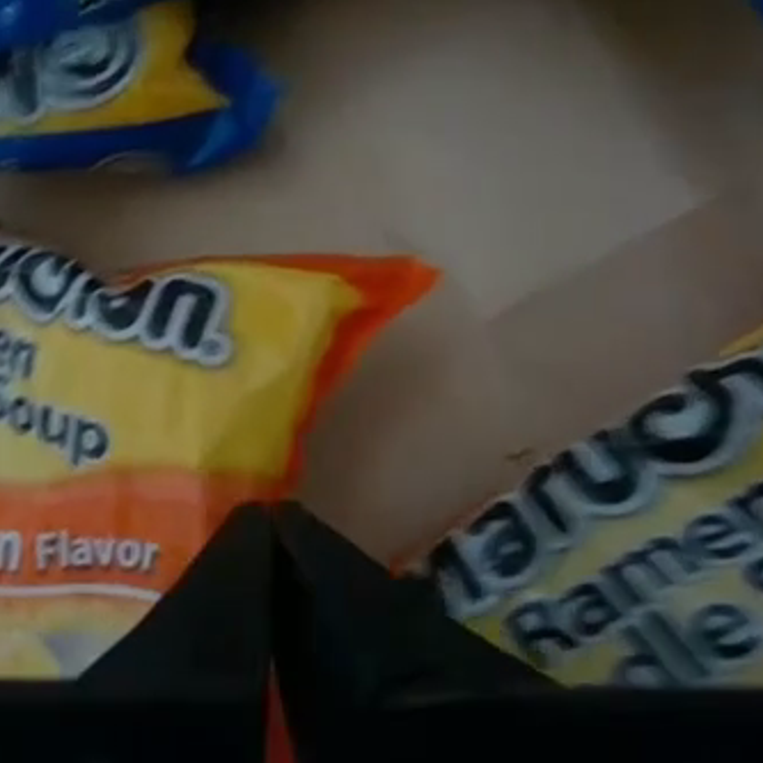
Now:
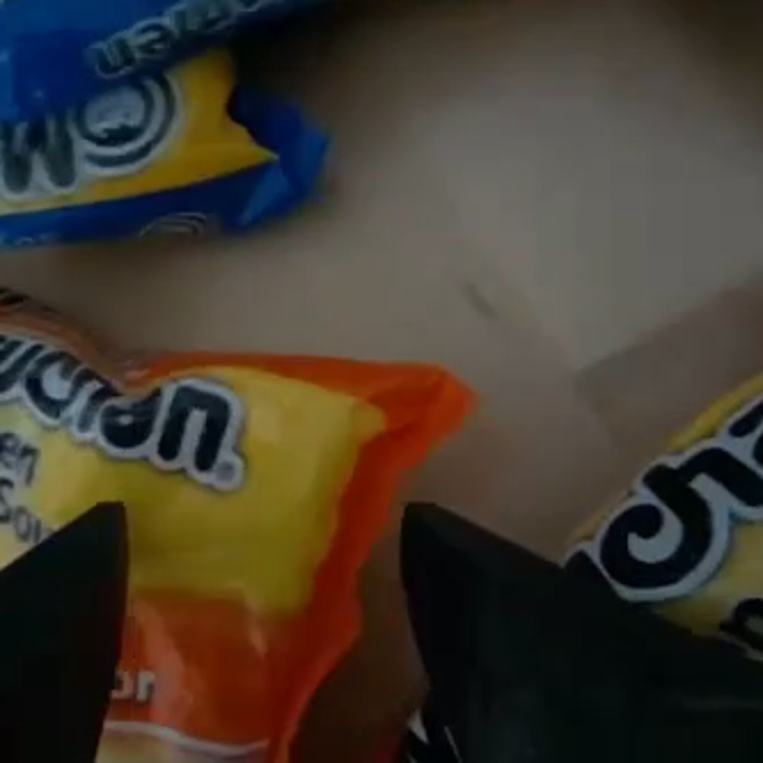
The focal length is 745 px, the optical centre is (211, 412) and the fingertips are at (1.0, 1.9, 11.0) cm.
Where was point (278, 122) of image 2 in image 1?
[232, 72]
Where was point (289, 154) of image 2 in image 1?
[240, 103]
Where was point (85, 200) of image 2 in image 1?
[47, 130]
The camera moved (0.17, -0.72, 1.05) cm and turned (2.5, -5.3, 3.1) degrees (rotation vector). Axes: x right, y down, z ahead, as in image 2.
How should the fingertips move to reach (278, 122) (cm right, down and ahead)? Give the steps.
In image 1: (232, 72)
Lens distortion: small
Without the rotation = (232, 72) rotated by (-2.5, 5.3, -3.1) degrees = (283, 106)
Parallax in y = 106 - 122 = -16 px
Pixels from centre = 106 - 412 = -306 px
Depth = (focal length · move down - pixels from centre · move ahead) / parallax = (745 · (-0.72) - (-306) · 1.05) / (-16) = (-536.4 - (-321.3)) / (-16) = -215.1 / (-16) = 13.4 cm
Right of the camera = (x - centre x) · depth / focal length = (278 - 211) · 13.4 / 745 = 1.2 cm
Down from the camera = (y - centre y) · depth / focal length = (122 - 412) · 13.4 / 745 = -5.2 cm
From the fingertips = (right, down, depth) - fingertips = (1.2, -5.2, 13.4) - (1.0, 1.9, 11.0) = (0.2, -7.1, 2.4) cm
Would the fingertips close on that exact spot? no
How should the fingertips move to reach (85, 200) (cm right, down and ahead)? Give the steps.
In image 1: (47, 130)
Lens distortion: small
Without the rotation = (47, 130) rotated by (-2.5, 5.3, -3.1) degrees = (106, 178)
Parallax in y = 178 - 200 = -22 px
Pixels from centre = 178 - 412 = -234 px
Depth = (focal length · move down - pixels from centre · move ahead) / parallax = (745 · (-0.72) - (-234) · 1.05) / (-22) = (-536.4 - (-245.7)) / (-22) = -290.7 / (-22) = 13.2 cm
Right of the camera = (x - centre x) · depth / focal length = (85 - 211) · 13.2 / 745 = -2.2 cm
Down from the camera = (y - centre y) · depth / focal length = (200 - 412) · 13.2 / 745 = -3.8 cm
From the fingertips = (right, down, depth) - fingertips = (-2.2, -3.8, 13.2) - (1.0, 1.9, 11.0) = (-3.2, -5.7, 2.2) cm
Would the fingertips close on that exact spot? no
